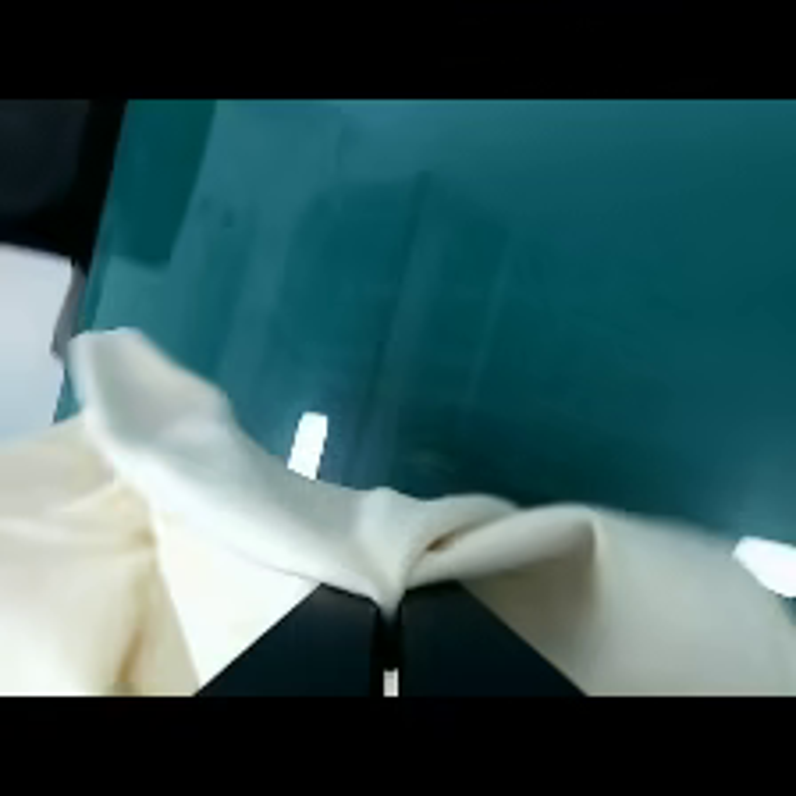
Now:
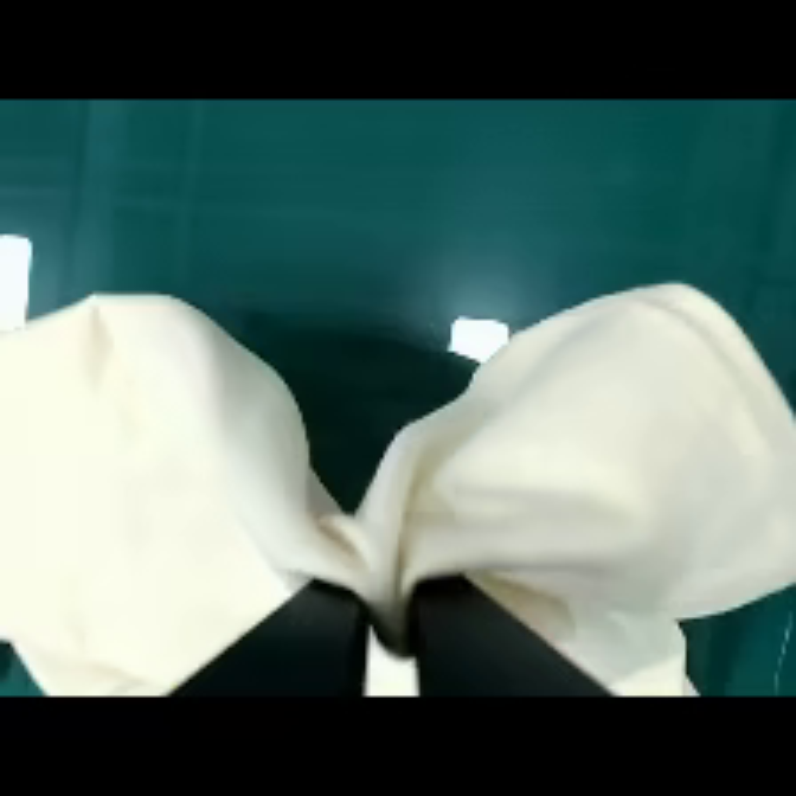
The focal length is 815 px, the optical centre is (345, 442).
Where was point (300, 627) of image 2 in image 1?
on the gripper
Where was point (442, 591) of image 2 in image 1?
on the gripper
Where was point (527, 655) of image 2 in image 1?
on the gripper
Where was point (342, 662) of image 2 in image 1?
on the gripper
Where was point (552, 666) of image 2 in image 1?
on the gripper
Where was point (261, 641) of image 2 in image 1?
on the gripper
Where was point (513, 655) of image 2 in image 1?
on the gripper
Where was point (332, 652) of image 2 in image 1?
on the gripper
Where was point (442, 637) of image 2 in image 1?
on the gripper
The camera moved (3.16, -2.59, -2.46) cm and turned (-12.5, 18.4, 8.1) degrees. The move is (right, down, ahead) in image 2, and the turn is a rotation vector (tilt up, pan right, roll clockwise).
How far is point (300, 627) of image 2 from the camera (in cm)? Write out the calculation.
Match in image 1: it moves with the camera, so can't triangulate
Depth by eye ≈ 12.3 cm
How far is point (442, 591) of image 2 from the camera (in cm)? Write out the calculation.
Match in image 1: it moves with the camera, so can't triangulate
Depth by eye ≈ 14.2 cm
